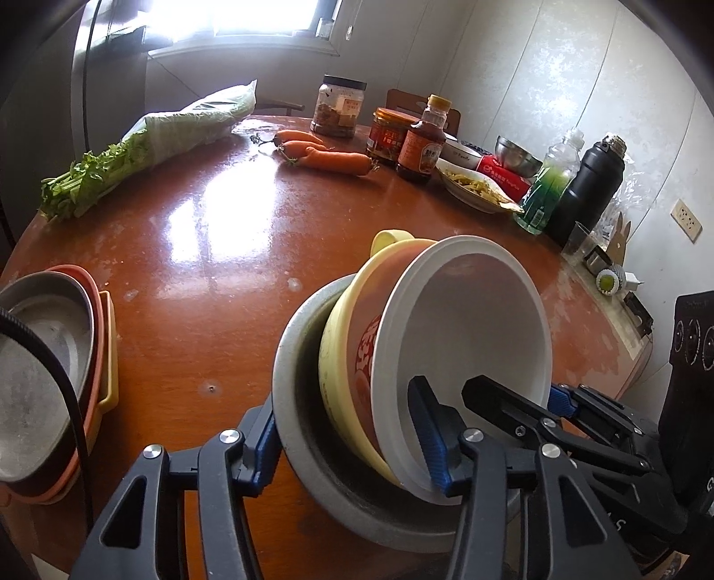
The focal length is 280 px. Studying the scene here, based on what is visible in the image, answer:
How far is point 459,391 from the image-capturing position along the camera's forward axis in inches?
5.36

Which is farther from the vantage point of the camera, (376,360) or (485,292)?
(485,292)

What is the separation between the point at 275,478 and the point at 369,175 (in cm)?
39.2

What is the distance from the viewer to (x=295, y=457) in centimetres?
8.1

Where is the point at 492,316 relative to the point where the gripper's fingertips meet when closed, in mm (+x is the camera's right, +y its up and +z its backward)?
(73, 33, -1)

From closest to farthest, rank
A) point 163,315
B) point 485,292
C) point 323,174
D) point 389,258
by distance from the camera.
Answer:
point 389,258, point 485,292, point 163,315, point 323,174

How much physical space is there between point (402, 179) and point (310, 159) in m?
0.155

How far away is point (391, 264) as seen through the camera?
10.3cm

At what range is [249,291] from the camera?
181mm

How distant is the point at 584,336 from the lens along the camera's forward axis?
0.265 metres

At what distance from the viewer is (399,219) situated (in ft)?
0.989

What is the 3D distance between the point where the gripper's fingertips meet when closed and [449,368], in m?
0.050

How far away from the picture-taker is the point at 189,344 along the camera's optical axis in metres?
0.143

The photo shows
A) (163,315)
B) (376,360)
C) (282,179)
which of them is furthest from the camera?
(282,179)

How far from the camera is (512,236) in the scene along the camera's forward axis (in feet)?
1.260

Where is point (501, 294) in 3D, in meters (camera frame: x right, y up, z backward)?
(0.074, 0.009, -0.123)

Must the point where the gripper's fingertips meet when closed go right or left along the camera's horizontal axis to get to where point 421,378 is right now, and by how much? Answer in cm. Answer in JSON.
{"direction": "right", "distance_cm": 2.9}

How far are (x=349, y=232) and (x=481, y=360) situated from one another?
0.174m

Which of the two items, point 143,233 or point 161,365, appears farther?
point 143,233

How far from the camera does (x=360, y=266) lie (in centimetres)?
22.8

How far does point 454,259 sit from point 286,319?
11.5cm

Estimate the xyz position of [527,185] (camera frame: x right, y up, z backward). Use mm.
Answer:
(355, 260, -435)

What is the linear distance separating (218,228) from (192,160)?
202 millimetres

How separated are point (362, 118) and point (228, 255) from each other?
4.620ft

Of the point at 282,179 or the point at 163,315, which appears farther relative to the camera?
the point at 282,179

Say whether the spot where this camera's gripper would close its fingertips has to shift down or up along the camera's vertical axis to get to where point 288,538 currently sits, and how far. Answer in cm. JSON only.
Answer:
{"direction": "down", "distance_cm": 7.2}

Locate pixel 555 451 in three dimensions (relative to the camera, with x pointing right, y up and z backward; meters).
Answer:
(0.064, -0.044, -0.061)
